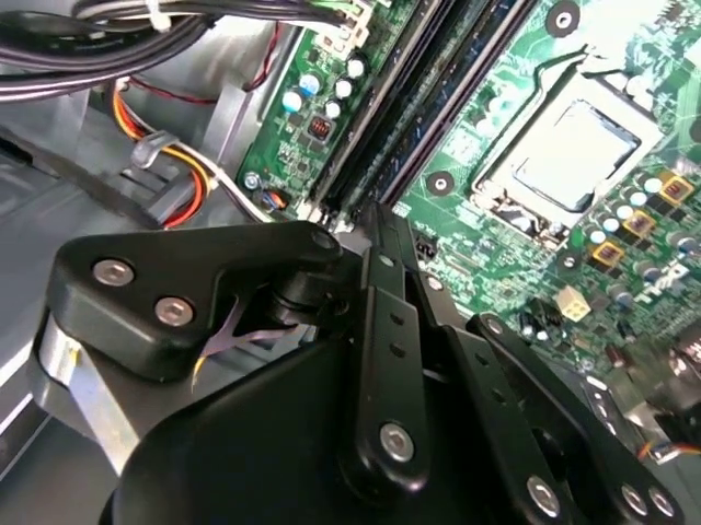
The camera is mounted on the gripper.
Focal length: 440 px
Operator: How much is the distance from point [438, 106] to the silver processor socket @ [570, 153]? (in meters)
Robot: That's roughly 0.058 meters.
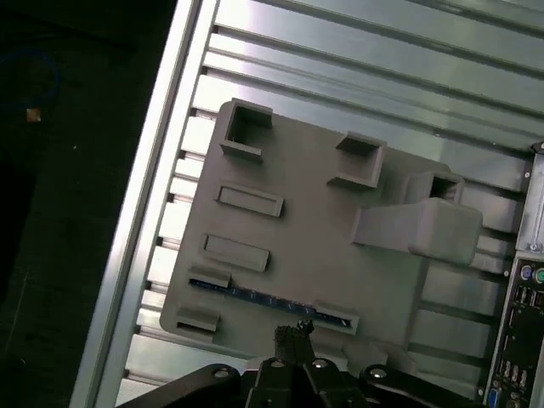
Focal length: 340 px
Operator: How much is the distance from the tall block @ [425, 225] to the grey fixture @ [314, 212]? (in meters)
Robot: That's roughly 0.138 meters.
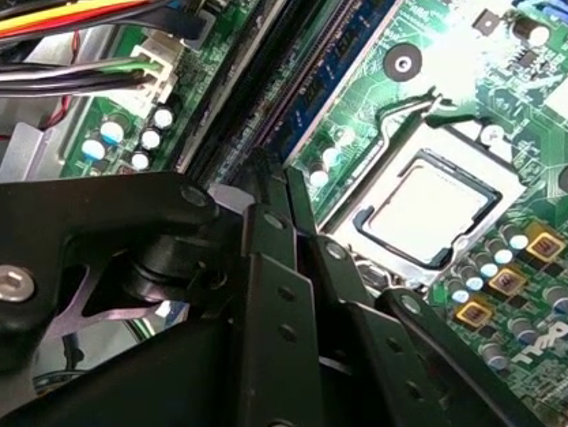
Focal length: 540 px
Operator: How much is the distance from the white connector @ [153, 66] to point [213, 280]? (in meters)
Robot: That's roughly 0.069 meters.
